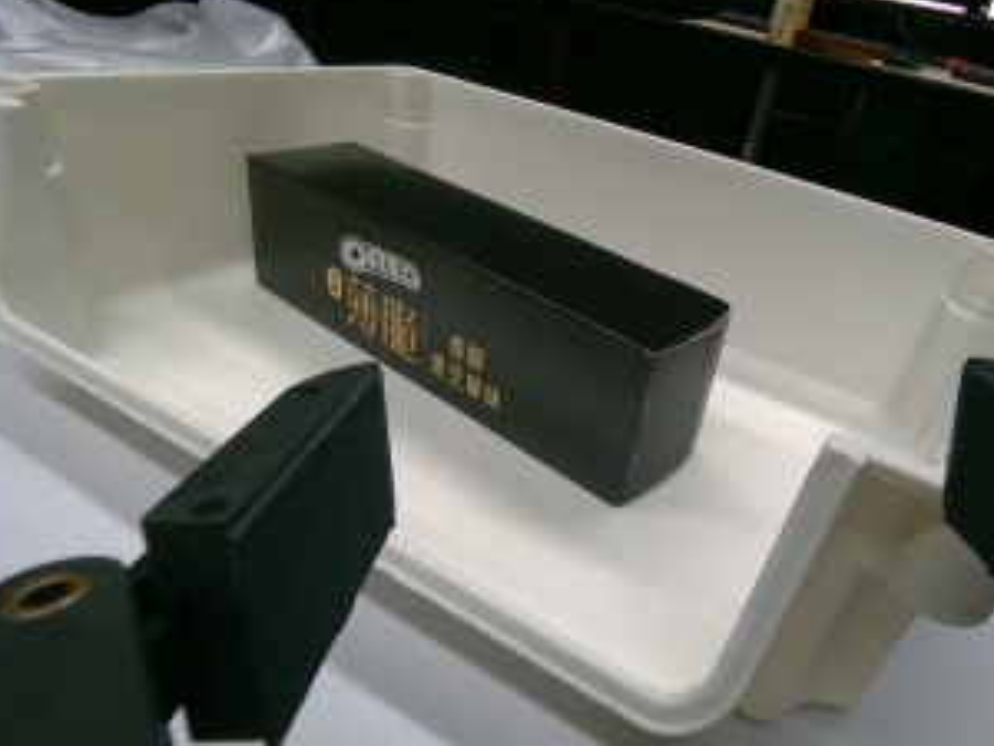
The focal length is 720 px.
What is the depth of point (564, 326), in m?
0.204
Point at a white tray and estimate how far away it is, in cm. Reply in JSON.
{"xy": [723, 598], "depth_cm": 19.7}
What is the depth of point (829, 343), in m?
0.304
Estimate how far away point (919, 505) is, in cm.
12.0
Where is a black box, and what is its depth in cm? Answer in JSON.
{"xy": [558, 339], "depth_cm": 20.6}
